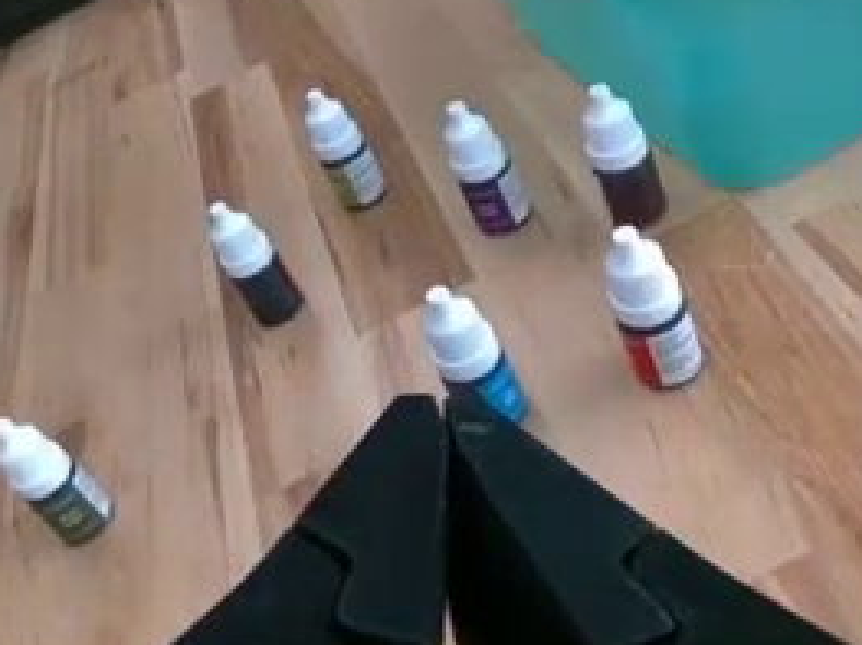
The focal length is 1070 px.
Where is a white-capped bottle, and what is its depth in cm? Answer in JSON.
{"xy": [647, 302], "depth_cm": 26.9}
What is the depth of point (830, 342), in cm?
27.7
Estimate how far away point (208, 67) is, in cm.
56.8
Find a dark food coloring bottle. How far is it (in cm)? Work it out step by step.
Location: (254, 270)
Edges: (214, 204), (285, 318)
Apparent size = sqrt((285 - 214)**2 + (318 - 204)**2) = 134 px
Actual size ~ 4.7 cm
Depth = focal length * actual size / apparent size = 1070 * 4.7 / 134 = 37.5 cm
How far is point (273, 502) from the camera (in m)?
0.31
